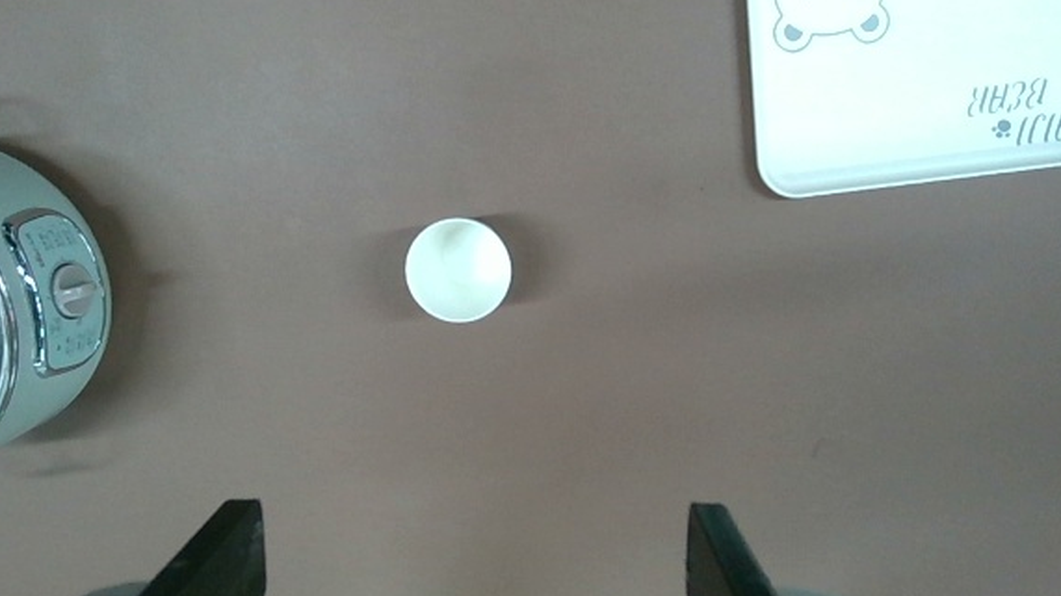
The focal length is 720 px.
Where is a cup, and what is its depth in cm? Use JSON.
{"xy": [459, 262], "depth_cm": 56.4}
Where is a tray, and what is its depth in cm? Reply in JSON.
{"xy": [930, 30], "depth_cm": 57.5}
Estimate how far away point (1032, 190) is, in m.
0.601
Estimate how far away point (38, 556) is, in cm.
65.3
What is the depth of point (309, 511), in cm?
64.8
